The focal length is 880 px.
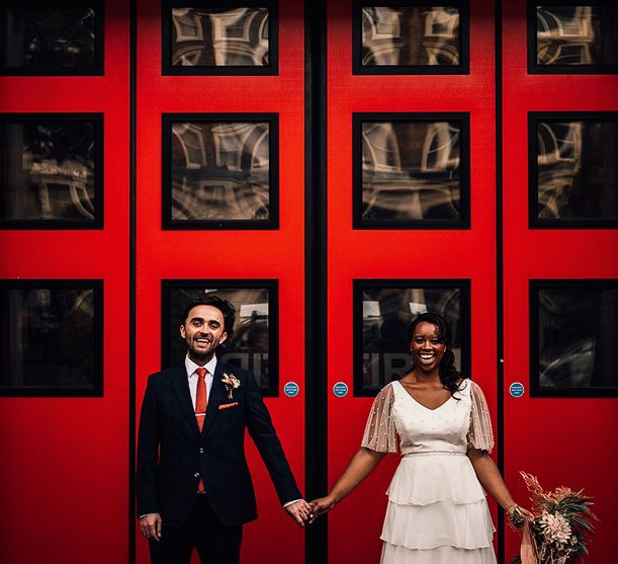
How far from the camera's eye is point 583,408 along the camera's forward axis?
4.93m

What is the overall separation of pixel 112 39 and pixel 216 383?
213 centimetres

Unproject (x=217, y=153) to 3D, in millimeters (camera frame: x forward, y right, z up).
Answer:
(5046, -520, 734)

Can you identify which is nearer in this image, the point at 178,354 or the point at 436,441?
the point at 436,441

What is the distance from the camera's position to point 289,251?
4.98 metres

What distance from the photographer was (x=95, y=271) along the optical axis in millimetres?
4994

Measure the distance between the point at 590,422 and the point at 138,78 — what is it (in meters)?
3.21

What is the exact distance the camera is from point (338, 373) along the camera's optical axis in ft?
16.2

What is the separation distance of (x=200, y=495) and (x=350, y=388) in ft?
3.78

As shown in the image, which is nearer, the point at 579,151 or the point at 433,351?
the point at 433,351

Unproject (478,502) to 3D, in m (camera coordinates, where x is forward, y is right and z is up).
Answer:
(4.17, 0.81, -1.05)

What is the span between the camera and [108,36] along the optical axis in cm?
504

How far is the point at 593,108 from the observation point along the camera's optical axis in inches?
196

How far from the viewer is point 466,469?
419 centimetres

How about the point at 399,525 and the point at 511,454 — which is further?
the point at 511,454

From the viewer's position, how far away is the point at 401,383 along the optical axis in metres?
4.34

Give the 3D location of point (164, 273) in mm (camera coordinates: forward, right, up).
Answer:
(4975, -814, 46)

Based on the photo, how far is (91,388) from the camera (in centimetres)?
497

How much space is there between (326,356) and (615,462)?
5.69ft

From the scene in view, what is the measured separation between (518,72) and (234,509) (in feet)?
9.40

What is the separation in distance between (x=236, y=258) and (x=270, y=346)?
53 centimetres
